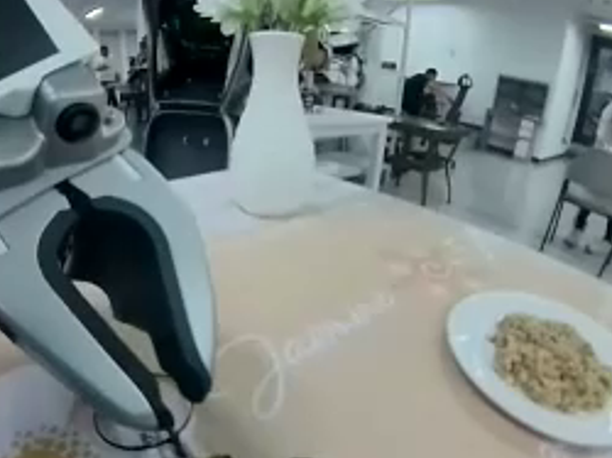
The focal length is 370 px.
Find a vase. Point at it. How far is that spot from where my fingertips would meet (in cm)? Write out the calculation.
Where the fingertips would meet: at (245, 451), depth ≈ 10.7 cm
Vase: at (272, 150), depth ≈ 40.4 cm
Forward = object depth - fingertip depth = 40.4 - 10.7 = 29.7 cm
Right of the fingertips ≈ 1.2 cm
Down from the fingertips ≈ -19.8 cm
Total distance = sqrt(forward^2 + right^2 + down^2) = sqrt(29.7^2 + 1.2^2 + (-19.8)^2) = 35.7 cm
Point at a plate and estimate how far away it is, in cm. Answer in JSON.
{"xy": [473, 319], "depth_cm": 25.7}
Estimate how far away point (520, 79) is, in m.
4.175
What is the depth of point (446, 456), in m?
0.170
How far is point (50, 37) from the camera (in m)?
0.112
